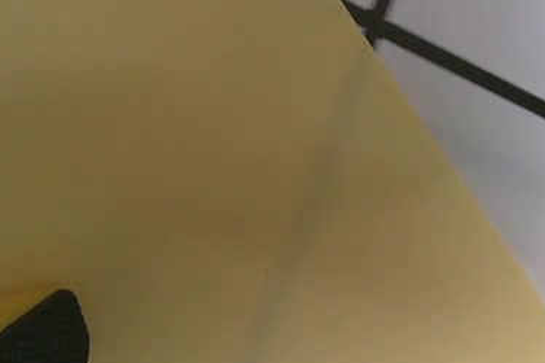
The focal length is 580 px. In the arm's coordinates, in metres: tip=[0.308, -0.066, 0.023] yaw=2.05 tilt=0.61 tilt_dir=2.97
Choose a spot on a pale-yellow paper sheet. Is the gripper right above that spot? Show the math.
Pale-yellow paper sheet: pixel (136, 108)
Spot straight below the gripper: (309, 290)
Offset right in the picture ≈ -0.030 m
Offset up in the picture ≈ 0.035 m
Picture right, in the arm's axes = (cos(yaw), sin(yaw)) = (cos(2.05), sin(2.05)) = (-0.461, 0.887)
Picture up, in the arm's axes = (-sin(yaw), cos(yaw)) = (-0.887, -0.461)
Move = offset right * picture right + offset up * picture up = -0.030 * (-0.461, 0.887) + 0.035 * (-0.887, -0.461) = (-0.017, -0.043) m
Target = tip + move = (0.308, -0.066) + (-0.017, -0.043) = (0.291, -0.109) m
Length of the move = sqrt((-0.017)^2 + (-0.043)^2) = 0.046 m
Lined up (within 0.02 m)? 0.046 >= 0.02, so no
